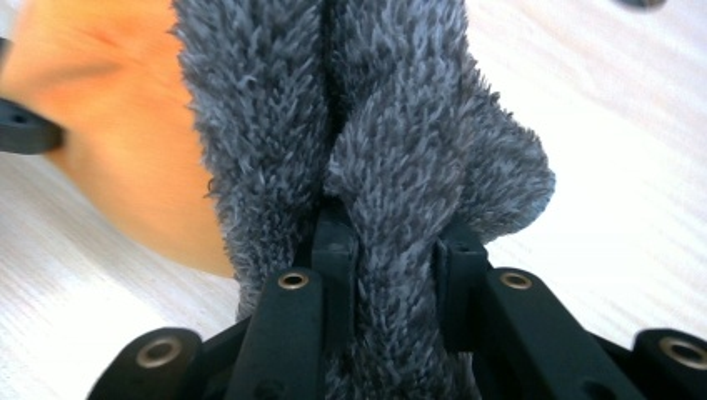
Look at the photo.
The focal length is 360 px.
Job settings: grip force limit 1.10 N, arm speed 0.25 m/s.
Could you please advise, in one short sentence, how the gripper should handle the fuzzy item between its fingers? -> Hold it gently but firmly, since it looks soft and could slip or bunch up.
I want to know how far the spot @ (392, 150) is from the camera. Give it in m. Answer in a sentence. -> The picture puts the spot @ (392, 150) at a depth of 0.073 meters.
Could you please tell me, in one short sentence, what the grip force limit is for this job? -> The grip force limit is 1.10 N.
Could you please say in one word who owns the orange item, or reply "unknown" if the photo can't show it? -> Unknown
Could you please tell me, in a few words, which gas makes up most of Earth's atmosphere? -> Nitrogen gas
Give me the depth of pixel (666, 50). Give it in m. Answer in a sentence. -> The z-distance from the camera to pixel (666, 50) is 0.228 meters.
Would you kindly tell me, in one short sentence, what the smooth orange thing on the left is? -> I can't be sure what it is, but it is a smooth orange item with a rounded lower edge.
